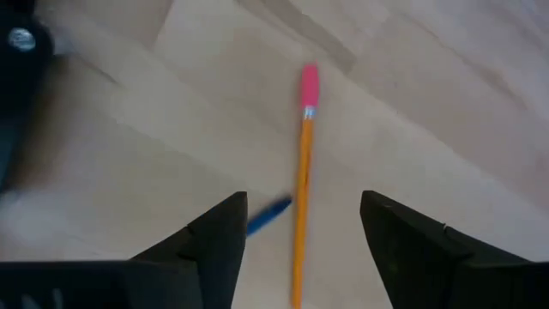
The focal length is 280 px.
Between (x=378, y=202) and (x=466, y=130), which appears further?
(x=466, y=130)

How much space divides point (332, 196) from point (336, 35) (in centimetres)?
10.7

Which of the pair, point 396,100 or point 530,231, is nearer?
point 396,100

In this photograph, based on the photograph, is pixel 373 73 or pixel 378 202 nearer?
pixel 378 202

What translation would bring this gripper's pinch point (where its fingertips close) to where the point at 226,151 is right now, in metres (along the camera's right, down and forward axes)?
(-0.043, -0.023, 0.073)

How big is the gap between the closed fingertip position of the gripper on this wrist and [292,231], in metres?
0.105

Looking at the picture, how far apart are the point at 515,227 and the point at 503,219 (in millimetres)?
15

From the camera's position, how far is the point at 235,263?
0.089 metres

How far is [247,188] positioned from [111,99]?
0.329ft

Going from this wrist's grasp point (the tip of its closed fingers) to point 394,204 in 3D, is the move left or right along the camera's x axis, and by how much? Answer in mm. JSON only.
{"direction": "right", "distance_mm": 28}

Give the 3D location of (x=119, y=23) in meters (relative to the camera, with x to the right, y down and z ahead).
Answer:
(-0.087, -0.074, 0.152)

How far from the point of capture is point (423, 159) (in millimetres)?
196

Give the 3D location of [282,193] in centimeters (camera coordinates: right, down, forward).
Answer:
(0.4, 2.6, 19.6)

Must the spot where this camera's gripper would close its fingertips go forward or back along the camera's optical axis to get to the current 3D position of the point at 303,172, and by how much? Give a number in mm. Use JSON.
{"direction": "forward", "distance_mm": 79}

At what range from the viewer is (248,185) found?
0.192 m

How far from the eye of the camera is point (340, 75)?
0.171 meters

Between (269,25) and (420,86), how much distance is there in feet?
0.338

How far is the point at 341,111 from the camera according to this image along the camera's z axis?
0.588 ft

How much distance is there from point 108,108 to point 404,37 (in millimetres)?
184

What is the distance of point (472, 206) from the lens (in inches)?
8.41

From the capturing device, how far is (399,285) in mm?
78

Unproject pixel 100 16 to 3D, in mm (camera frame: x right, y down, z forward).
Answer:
(-96, -77, 150)

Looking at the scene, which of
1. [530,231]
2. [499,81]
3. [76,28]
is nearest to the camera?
[76,28]

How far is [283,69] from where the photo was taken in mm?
167

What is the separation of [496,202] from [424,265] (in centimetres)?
20.1

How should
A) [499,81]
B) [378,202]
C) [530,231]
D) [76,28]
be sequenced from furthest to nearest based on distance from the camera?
[530,231]
[499,81]
[76,28]
[378,202]

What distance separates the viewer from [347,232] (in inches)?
8.38
